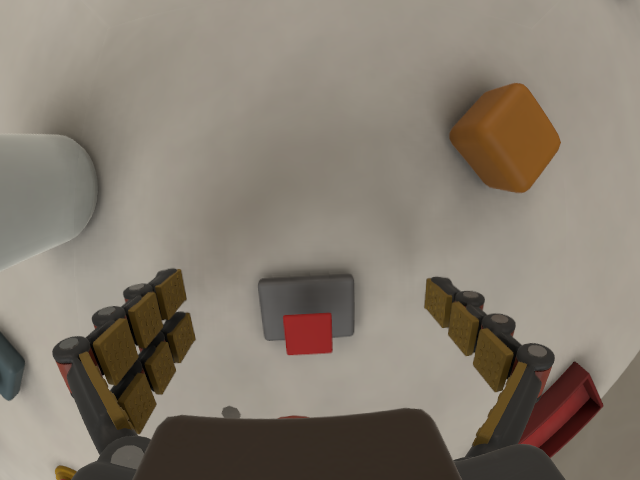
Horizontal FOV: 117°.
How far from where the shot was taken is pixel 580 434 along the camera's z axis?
3.926 ft

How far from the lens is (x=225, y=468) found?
0.88 inches

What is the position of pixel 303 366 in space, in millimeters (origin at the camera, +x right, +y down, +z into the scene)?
(-12, 92, 215)

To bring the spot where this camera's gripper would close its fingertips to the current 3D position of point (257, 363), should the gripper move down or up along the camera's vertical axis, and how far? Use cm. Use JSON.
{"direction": "down", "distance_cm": 5.6}

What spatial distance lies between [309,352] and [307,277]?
0.047 metres

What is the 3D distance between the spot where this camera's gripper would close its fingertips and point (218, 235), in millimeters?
70

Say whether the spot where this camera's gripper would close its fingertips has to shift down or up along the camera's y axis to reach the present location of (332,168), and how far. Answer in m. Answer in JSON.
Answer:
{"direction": "up", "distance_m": 0.075}

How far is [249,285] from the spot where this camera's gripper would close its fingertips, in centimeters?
5.0

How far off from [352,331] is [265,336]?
0.057m

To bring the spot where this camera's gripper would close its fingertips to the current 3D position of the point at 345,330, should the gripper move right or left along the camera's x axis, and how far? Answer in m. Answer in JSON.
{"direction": "right", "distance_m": 0.024}

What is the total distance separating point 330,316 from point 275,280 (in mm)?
45

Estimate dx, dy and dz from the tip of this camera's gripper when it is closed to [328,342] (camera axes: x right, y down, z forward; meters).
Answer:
(0.012, 0.024, 0.001)

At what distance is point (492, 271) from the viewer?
205 mm

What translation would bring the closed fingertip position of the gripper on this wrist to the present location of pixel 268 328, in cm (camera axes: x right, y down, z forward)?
(-2.6, 2.4, 2.9)

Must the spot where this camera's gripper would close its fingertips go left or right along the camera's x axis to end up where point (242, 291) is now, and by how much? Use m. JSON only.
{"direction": "left", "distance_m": 0.043}

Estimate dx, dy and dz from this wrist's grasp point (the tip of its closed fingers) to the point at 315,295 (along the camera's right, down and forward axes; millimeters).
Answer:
(5, 1, 25)

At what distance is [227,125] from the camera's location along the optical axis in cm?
17.2

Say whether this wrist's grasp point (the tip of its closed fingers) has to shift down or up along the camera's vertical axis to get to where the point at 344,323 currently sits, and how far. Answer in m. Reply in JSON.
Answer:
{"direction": "down", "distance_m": 0.021}

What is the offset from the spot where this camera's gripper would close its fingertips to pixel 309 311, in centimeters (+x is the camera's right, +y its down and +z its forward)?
(0.1, 1.2, 2.7)

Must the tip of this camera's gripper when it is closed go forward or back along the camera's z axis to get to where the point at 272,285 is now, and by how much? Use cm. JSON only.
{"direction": "forward", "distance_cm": 2.2}
